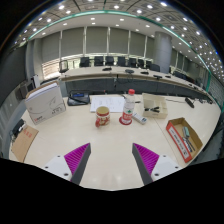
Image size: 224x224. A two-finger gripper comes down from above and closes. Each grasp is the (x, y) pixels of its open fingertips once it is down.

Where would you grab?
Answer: [[124, 94], [137, 96]]

